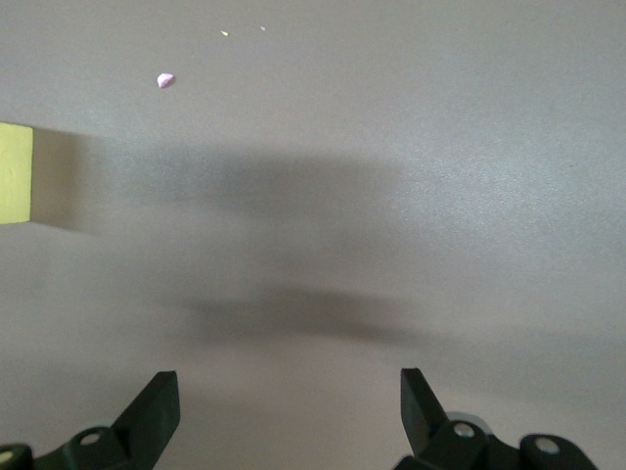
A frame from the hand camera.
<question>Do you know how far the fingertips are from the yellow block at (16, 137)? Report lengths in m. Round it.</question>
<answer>around 0.23m</answer>
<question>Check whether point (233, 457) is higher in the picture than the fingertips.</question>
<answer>no</answer>
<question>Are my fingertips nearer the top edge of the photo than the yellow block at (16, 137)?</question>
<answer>no</answer>
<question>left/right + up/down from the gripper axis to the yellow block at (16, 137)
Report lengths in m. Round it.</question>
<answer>0.18m left, 0.11m up</answer>
